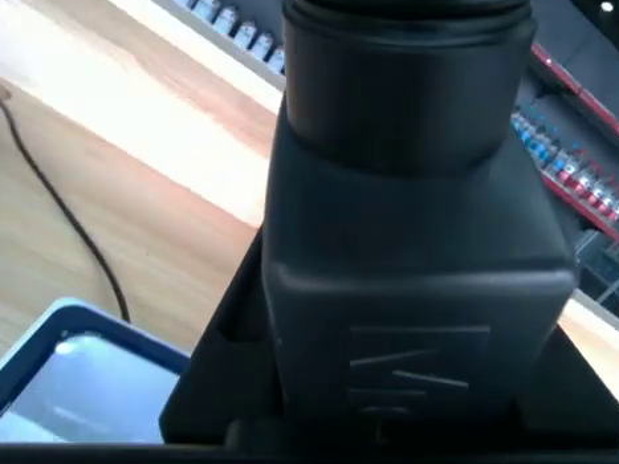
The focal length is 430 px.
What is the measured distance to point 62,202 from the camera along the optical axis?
1.271 ft

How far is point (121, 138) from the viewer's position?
1.659ft

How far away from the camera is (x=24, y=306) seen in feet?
0.925

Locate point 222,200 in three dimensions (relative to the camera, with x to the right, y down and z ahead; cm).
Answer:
(-10.5, -3.8, 53.5)

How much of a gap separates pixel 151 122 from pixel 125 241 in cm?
16.9

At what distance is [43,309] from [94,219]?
12.3 centimetres

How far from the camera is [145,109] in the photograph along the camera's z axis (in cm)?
49.1

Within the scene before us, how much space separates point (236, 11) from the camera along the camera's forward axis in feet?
5.675

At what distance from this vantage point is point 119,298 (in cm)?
33.8

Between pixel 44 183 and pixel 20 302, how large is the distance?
146 millimetres

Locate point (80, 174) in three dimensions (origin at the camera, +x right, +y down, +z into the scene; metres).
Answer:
(-0.222, -0.056, 0.432)

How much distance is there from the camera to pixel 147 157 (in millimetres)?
512

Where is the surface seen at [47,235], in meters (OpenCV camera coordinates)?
(-0.202, 0.003, 0.346)

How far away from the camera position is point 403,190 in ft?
0.197

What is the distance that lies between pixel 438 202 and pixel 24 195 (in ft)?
1.305

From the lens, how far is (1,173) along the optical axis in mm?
373
